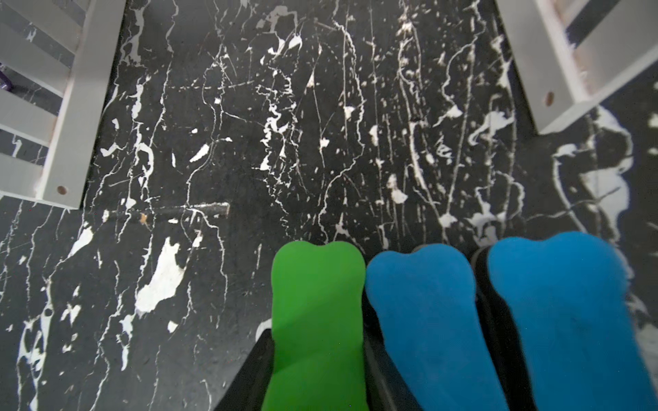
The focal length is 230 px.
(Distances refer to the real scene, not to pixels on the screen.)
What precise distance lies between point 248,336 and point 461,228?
0.11m

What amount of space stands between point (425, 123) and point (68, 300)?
0.24m

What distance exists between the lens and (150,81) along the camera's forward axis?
0.18 meters

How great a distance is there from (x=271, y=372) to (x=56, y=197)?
0.18 m

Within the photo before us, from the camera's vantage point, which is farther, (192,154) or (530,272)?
(192,154)

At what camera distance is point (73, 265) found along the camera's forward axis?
15.3cm

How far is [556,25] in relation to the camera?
9.3 centimetres

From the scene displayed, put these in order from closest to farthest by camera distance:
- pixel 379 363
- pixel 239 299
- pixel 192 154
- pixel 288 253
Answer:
1. pixel 379 363
2. pixel 288 253
3. pixel 239 299
4. pixel 192 154

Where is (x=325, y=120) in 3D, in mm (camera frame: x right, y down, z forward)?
(4, -47, 133)

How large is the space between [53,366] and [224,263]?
12.5cm

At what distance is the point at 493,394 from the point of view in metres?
0.07

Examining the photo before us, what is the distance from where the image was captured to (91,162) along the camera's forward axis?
0.17m

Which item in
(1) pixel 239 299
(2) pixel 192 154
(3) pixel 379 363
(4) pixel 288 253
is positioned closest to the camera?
(3) pixel 379 363

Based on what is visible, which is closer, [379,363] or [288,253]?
[379,363]

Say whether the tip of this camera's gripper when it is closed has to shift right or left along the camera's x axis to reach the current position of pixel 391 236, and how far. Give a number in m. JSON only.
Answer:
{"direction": "right", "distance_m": 0.034}

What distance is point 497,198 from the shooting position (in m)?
0.10

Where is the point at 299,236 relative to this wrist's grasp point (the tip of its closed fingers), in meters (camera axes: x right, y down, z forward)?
(-0.011, -0.037, 0.025)

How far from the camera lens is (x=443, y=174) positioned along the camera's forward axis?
0.11 m

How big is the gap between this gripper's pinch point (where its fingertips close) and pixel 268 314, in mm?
32

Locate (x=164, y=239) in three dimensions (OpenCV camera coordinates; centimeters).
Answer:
(-9.4, 1.8, 14.0)

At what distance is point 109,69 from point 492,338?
30.2cm

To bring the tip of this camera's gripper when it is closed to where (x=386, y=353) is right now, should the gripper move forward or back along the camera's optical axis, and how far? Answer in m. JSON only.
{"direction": "back", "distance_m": 0.019}

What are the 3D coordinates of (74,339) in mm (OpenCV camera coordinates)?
(-148, 74, 139)

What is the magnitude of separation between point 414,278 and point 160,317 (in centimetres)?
13.5

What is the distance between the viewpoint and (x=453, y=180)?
109 mm

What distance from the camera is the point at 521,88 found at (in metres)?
0.11

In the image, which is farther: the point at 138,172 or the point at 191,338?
the point at 138,172
